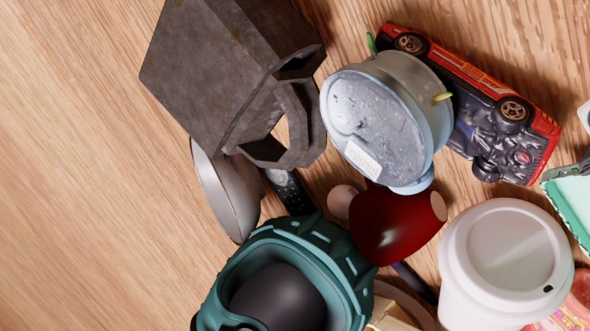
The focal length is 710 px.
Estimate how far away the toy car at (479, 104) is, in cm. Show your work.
Edges: (372, 50), (544, 166)
True size ≈ 18.5 cm
Size in the image = √((544 − 372)² + (166 − 50)²) = 207 px
Distance from the camera = focal length × true size / size in the image = 710 × 18.5 / 207 = 63.5 cm
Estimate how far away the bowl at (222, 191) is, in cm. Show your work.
Edges: (195, 141), (236, 244)
True size ≈ 13.8 cm
Size in the image = √((236 − 195)² + (244 − 141)²) = 111 px
Distance from the camera = focal length × true size / size in the image = 710 × 13.8 / 111 = 88.3 cm
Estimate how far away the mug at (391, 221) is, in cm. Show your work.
Edges: (347, 219), (447, 219)
True size ≈ 10.8 cm
Size in the image = 447 − 347 = 100 px
Distance from the camera = focal length × true size / size in the image = 710 × 10.8 / 100 = 76.7 cm
